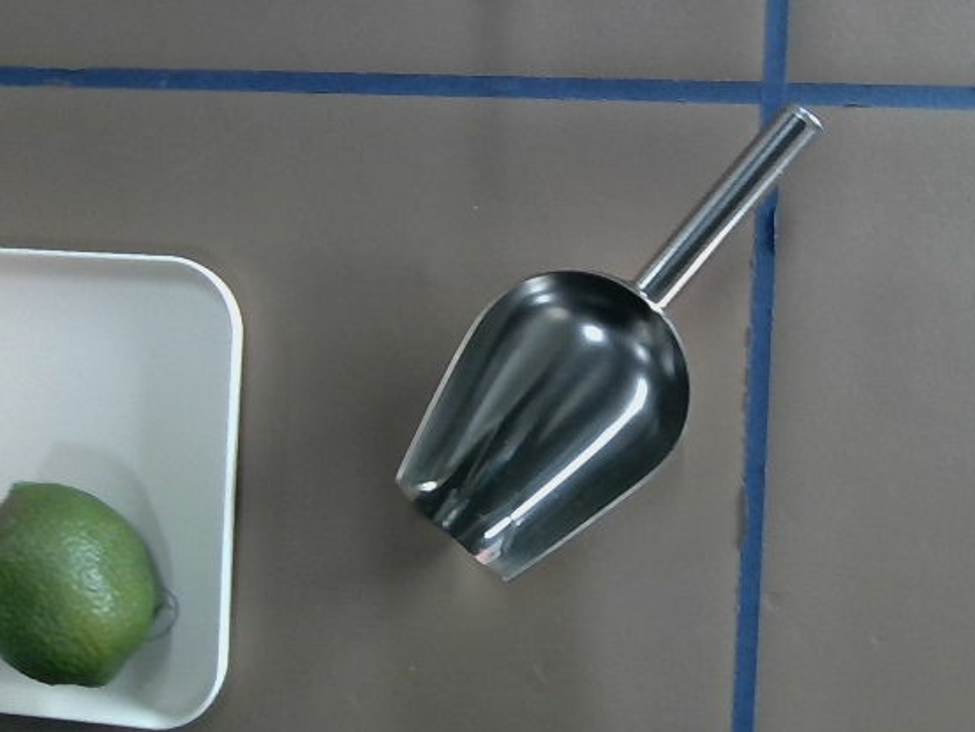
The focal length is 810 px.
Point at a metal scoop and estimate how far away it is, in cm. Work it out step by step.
Location: (561, 399)
Endpoints: (446, 532), (809, 113)
Size in pixels = √((809 − 446)² + (532 − 113)²) = 554 px
True size ≈ 23.4 cm
Distance = focal length × true size ÷ size in pixels = 810 × 23.4 ÷ 554 = 34.2 cm
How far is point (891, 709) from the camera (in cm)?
36.5
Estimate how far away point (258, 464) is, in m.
0.39
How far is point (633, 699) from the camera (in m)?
0.38
